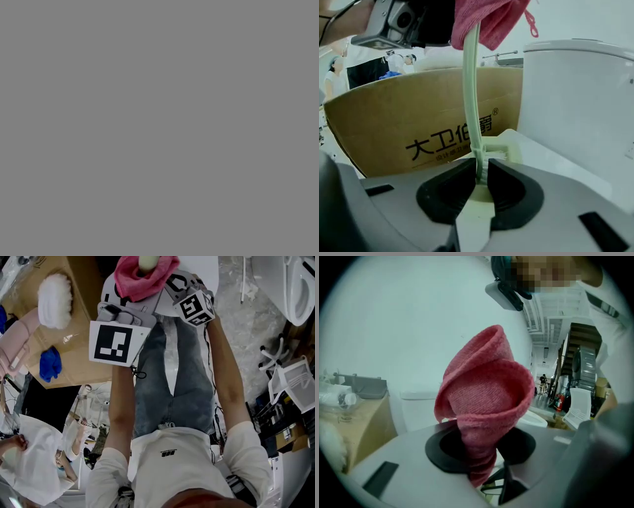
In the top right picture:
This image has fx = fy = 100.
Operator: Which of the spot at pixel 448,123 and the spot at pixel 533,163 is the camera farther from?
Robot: the spot at pixel 448,123
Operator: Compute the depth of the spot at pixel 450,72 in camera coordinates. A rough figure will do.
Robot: 26 cm
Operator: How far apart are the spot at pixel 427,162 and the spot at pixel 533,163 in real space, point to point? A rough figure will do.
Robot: 36 cm
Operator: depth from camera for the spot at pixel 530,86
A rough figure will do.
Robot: 25 cm
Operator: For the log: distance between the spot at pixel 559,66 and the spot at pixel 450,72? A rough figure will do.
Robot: 30 cm
